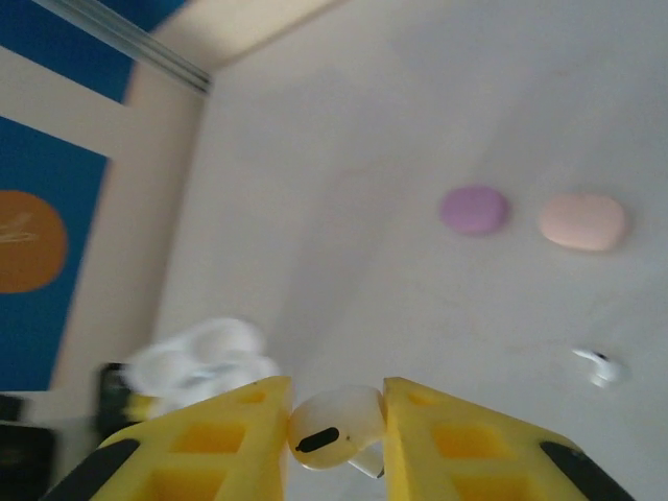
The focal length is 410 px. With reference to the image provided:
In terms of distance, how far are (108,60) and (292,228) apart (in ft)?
1.717

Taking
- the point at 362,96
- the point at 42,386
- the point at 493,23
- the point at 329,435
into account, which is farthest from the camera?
the point at 42,386

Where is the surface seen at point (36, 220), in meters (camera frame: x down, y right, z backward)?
(-0.049, -0.483, -0.662)

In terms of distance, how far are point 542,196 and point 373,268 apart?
0.606ft

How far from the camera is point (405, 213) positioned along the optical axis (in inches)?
17.66

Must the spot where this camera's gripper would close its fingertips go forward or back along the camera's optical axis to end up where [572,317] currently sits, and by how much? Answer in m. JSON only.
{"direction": "forward", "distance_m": 0.225}

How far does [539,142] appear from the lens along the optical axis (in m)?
0.371

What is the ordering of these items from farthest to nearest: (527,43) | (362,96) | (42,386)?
(42,386) > (362,96) > (527,43)

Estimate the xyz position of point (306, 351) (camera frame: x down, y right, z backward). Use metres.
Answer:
(0.121, -0.031, -0.494)

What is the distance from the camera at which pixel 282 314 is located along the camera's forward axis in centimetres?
53.6

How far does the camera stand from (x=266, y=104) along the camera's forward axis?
2.264 ft

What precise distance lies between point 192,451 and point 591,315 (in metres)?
0.329

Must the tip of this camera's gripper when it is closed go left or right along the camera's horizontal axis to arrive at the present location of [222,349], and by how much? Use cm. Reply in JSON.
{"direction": "left", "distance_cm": 4.5}

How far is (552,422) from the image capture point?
0.311 m

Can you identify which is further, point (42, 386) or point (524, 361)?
point (42, 386)

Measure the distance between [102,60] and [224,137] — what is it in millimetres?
267

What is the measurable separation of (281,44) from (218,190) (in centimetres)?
27.6

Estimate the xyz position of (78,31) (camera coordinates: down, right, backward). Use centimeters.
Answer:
(-38.8, -44.9, -72.1)

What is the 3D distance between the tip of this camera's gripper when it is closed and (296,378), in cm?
41.8

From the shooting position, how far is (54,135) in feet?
2.256

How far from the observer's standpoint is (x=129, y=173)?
0.781m

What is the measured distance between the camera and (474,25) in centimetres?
44.9

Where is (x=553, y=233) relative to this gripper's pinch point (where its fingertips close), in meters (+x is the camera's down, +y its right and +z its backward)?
(-0.047, 0.175, -0.230)

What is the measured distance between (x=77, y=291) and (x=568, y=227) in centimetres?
74.0

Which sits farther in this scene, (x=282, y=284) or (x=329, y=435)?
(x=282, y=284)

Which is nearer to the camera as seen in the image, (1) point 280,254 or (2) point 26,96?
(1) point 280,254

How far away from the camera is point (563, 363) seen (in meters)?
0.316
